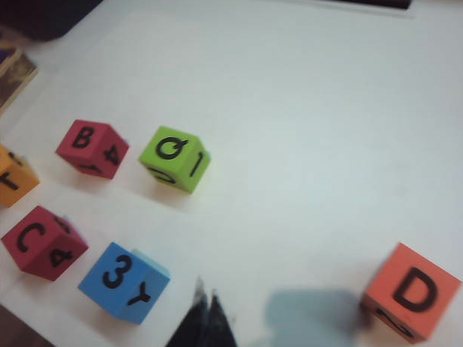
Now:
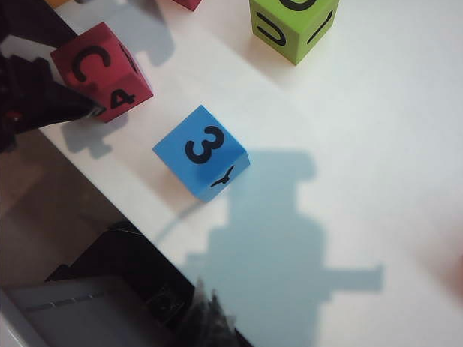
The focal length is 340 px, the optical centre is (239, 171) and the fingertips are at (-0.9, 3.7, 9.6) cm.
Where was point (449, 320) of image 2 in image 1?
out of view
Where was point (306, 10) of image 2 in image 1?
[177, 157]
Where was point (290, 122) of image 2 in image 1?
[195, 235]
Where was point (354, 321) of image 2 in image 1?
out of view
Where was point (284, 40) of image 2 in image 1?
[173, 179]
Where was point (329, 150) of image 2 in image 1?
[227, 246]
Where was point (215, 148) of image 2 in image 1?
[125, 271]
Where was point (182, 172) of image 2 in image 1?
[102, 300]
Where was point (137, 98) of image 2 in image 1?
[74, 253]
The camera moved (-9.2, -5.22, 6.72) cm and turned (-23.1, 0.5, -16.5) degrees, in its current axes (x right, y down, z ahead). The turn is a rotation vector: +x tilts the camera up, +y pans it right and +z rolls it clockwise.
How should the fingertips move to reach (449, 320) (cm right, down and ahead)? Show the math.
Match in image 1: out of view, so can't triangulate
Depth ≈ 26.3 cm
Right of the camera = (x − centre x) × depth / focal length = (449 − 239) × 26.3 / 340 = 16.2 cm
Down from the camera = (y − centre y) × depth / focal length = (320 − 171) × 26.3 / 340 = 11.5 cm
From the fingertips = (right, down, depth) − fingertips = (16.2, 11.5, 26.3) − (-0.9, 3.7, 9.6) = (17.1, 7.8, 16.7) cm
Would closing now pinch that exact spot? no
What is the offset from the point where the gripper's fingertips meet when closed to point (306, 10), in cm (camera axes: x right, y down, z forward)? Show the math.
Match in image 1: (177, 157)
Lens distortion: small
Without the rotation = (177, 157) rotated by (23.1, -0.5, 16.5) degrees = (195, -10)
Shift in x = 195 − 306 = -111 px
Pixels from centre = 195 − 239 = -44 px
Depth = (focal length × move right − pixels from centre × move ahead) / shift = (340 × (-9.2) − (-44) × 6.72) / (-111) = (-3128 − (-295.68)) / (-111) = -2832.32 / (-111) = 25.5 cm
Right of the camera ≈ 5.0 cm
Down from the camera ≈ -11.9 cm
From the fingertips = (right, down, depth) − fingertips = (5.0, -11.9, 25.5) − (-0.9, 3.7, 9.6) = (5.9, -15.6, 15.9) cm
Would closing now pinch that exact spot? no
